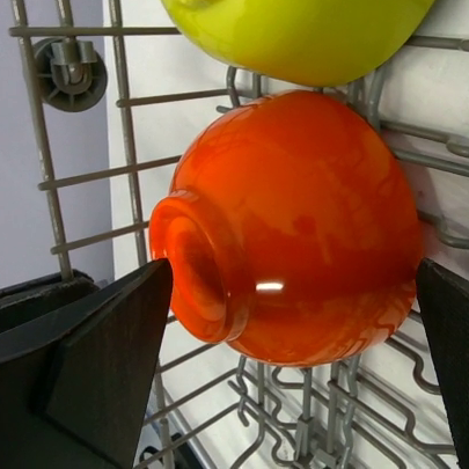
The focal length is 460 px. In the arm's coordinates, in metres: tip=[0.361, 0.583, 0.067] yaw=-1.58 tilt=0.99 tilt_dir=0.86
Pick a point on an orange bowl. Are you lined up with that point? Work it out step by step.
Orange bowl: at (287, 225)
Going straight down, the gripper lands at: (291, 253)
Offset right in the picture ≈ 0.013 m
Offset up in the picture ≈ 0.016 m
Picture right, in the arm's axes = (cos(yaw), sin(yaw)) = (cos(-1.58), sin(-1.58)) = (-0.009, -1.000)
Picture up, in the arm's axes = (-sin(yaw), cos(yaw)) = (1.000, -0.009)
Move = offset right × picture right + offset up × picture up = 0.013 × (-0.009, -1.000) + 0.016 × (1.000, -0.009) = (0.016, -0.013) m
Target = tip + move = (0.361, 0.583) + (0.016, -0.013) = (0.377, 0.570) m
Length of the move = √(0.016² + (-0.013)²) = 0.021 m
Lined up (within 0.02 m)? 0.021 ≥ 0.02, so no
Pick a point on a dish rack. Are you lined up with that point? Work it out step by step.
Dish rack: at (369, 410)
Going straight down, the gripper lands at: (291, 253)
Offset right in the picture ≈ 0.007 m
Offset up in the picture ≈ -0.083 m
Picture right, in the arm's axes = (cos(yaw), sin(yaw)) = (cos(-1.58), sin(-1.58)) = (-0.009, -1.000)
Picture up, in the arm's axes = (-sin(yaw), cos(yaw)) = (1.000, -0.009)
Move = offset right × picture right + offset up × picture up = 0.007 × (-0.009, -1.000) + (-0.083) × (1.000, -0.009) = (-0.083, -0.006) m
Target = tip + move = (0.361, 0.583) + (-0.083, -0.006) = (0.278, 0.577) m
Length of the move = √((-0.083)² + (-0.006)²) = 0.083 m
Lined up (within 0.02 m)? 0.083 ≥ 0.02, so no
